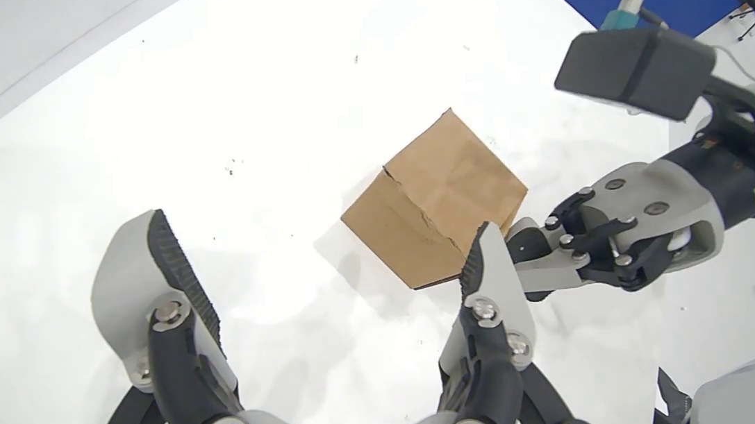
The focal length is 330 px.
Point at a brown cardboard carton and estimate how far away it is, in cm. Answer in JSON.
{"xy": [421, 213], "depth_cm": 20.3}
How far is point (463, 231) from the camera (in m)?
0.205
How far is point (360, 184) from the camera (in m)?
0.281
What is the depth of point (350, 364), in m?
0.228
